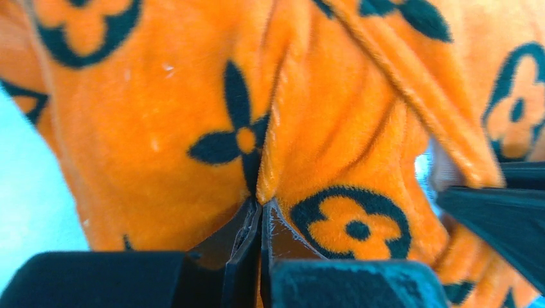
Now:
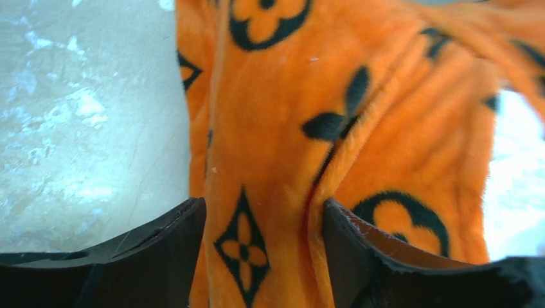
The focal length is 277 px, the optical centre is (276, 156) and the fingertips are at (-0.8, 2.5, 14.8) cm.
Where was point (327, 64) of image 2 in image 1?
[187, 70]
